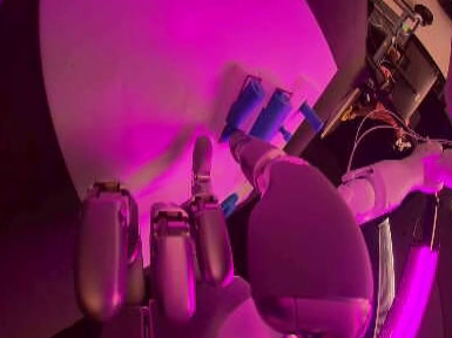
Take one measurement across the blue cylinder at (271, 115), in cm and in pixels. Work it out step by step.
Real size ≈ 2.2 cm
Endpoints: (262, 109), (282, 122)
Size in the image = √((282 − 262)² + (122 − 109)²) = 24 px
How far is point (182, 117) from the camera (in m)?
0.105
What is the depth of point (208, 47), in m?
0.079
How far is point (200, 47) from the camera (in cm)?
7.6
